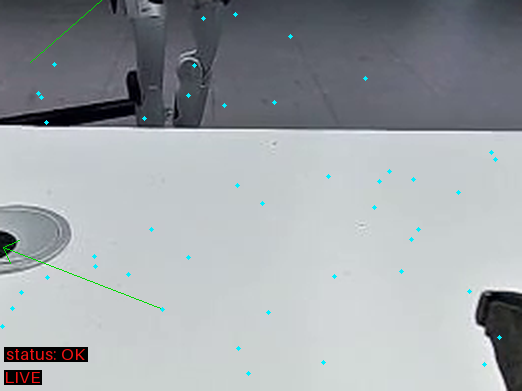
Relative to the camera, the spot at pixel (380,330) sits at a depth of 0.235 metres.
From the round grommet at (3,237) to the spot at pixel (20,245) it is 0.012 metres.
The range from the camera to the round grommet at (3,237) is 0.272 metres.
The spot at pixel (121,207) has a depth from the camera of 0.303 metres.
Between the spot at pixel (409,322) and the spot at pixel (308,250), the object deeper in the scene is the spot at pixel (308,250).
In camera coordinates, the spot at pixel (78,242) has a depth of 0.273 metres.
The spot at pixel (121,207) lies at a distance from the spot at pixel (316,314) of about 0.120 metres.
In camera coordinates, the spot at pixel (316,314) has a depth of 0.240 metres.
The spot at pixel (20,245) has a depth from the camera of 0.267 metres.
